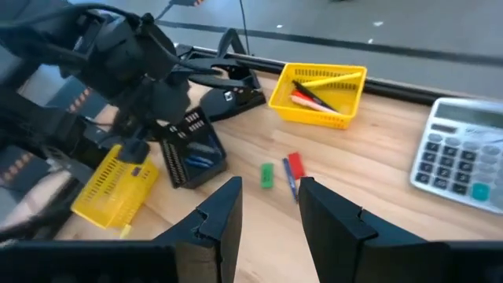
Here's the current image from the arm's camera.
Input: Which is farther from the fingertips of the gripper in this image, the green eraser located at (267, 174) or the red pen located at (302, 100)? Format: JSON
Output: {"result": "red pen"}
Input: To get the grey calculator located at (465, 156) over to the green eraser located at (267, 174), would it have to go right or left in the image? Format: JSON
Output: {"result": "left"}
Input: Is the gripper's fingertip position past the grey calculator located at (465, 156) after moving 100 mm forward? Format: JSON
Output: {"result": false}
